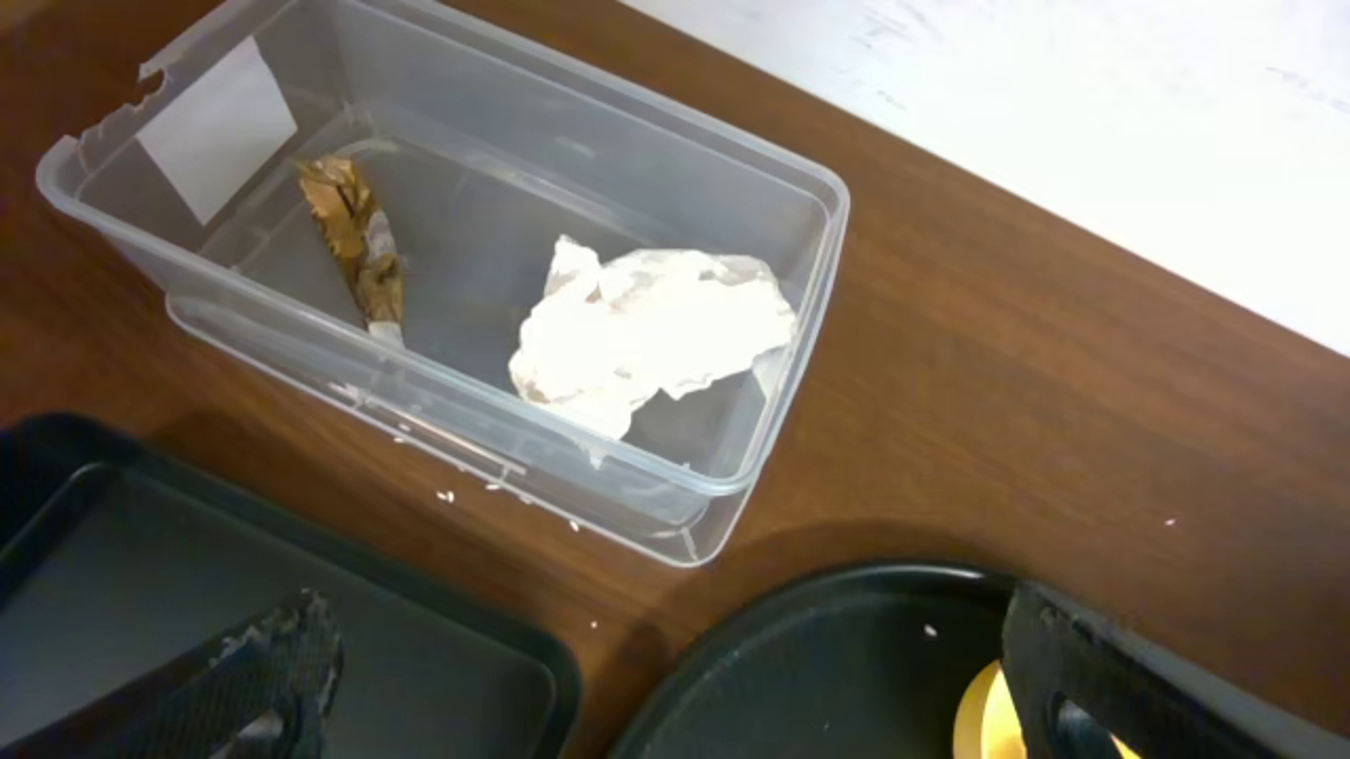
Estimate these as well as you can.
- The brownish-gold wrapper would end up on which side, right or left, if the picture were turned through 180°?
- right
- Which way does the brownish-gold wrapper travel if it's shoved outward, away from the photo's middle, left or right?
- left
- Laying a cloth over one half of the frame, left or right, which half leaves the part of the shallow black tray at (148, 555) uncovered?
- right
